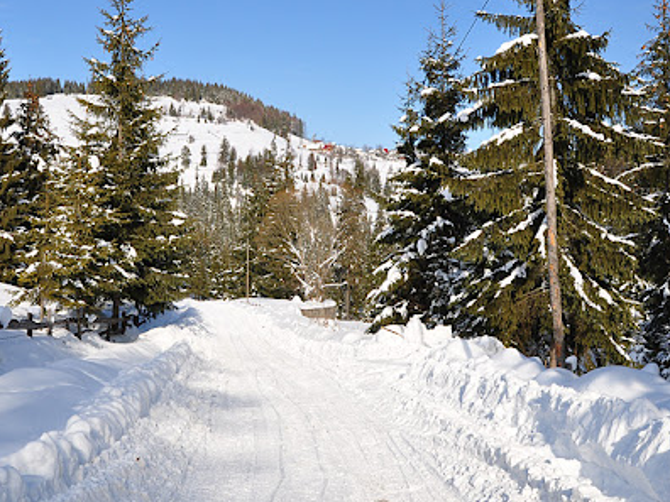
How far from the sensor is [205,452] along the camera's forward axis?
8.36 meters

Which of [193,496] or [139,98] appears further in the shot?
[139,98]

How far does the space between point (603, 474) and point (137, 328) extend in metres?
22.2

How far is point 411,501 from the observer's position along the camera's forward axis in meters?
6.57

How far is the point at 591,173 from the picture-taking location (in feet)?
48.6

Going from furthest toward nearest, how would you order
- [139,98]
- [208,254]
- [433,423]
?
[208,254]
[139,98]
[433,423]

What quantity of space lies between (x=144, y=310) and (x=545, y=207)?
18393mm

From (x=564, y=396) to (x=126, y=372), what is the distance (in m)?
8.84

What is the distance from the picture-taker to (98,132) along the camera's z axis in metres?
21.1

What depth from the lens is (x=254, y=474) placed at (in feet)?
24.3

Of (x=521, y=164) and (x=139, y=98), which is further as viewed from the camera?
(x=139, y=98)

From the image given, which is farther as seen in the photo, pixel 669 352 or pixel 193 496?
pixel 669 352

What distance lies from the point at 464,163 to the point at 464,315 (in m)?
6.92

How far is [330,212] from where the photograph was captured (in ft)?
160

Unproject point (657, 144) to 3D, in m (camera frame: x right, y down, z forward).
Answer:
(7.50, -2.56, 14.35)

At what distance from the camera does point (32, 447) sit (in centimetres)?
608

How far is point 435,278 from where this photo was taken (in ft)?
69.5

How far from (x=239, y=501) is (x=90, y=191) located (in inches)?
572

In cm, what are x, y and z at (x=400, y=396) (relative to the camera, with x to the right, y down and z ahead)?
(128, 299, 1214)

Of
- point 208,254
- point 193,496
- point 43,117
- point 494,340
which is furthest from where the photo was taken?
point 208,254

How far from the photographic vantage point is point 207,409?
1116cm

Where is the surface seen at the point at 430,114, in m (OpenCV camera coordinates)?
(3.47, -5.11, 21.30)

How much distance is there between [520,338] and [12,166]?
78.0 feet
